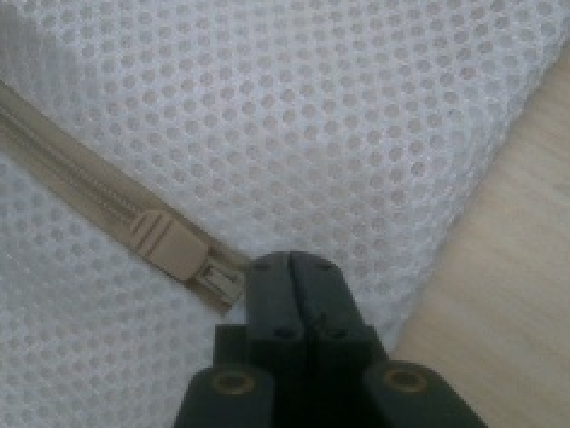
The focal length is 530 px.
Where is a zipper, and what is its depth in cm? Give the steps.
Location: (121, 206)
Endpoints: (12, 159), (44, 116)
Size in the image = √((44 - 12)² + (159 - 116)²) = 54 px
Actual size ≈ 1.3 cm
Distance from the camera = focal length × actual size / size in the image = 530 × 1.3 / 54 = 12.8 cm
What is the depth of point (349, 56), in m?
0.112
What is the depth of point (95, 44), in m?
0.121
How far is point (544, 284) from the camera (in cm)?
10.6
